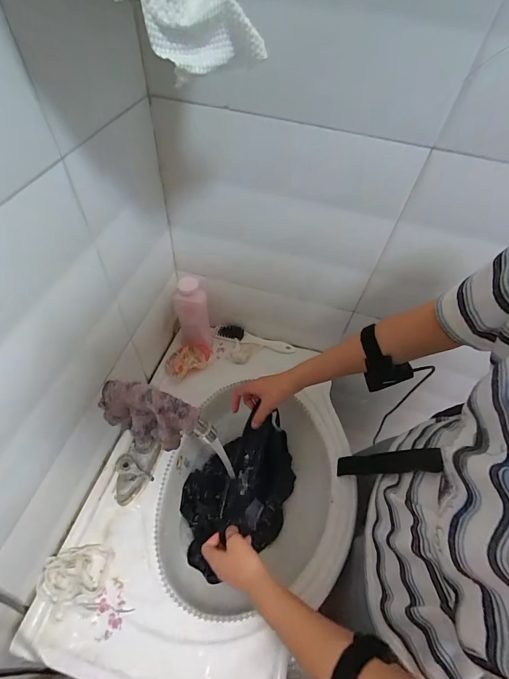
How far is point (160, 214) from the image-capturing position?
1.782ft

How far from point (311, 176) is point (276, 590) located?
0.544 metres

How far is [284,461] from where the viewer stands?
674 mm

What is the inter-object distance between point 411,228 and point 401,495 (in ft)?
1.202

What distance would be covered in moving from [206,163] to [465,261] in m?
0.409

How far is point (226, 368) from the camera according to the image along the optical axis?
74.7 cm

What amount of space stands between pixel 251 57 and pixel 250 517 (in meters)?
0.614

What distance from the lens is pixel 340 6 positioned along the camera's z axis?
288 millimetres

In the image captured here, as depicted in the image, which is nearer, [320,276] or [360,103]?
[360,103]

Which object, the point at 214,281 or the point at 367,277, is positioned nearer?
the point at 367,277

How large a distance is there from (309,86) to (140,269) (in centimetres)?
35.6

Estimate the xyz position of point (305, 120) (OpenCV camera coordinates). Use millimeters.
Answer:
(64, -272, 412)

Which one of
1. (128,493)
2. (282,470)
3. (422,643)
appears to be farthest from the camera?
(282,470)

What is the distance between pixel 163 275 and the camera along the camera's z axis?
2.080ft

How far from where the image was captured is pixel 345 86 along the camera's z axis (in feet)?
1.176

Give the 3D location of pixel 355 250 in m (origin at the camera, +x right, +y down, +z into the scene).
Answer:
(0.165, -0.145, 0.543)

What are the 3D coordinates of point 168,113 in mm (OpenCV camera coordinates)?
(-117, -309, 452)

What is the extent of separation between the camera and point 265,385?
1.882 feet

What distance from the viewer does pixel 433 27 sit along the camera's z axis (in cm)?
31.1

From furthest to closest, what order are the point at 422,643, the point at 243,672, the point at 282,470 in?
1. the point at 282,470
2. the point at 243,672
3. the point at 422,643

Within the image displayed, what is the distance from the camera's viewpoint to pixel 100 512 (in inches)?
21.42

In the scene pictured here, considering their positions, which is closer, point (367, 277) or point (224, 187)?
point (224, 187)

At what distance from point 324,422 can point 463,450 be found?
37.2cm
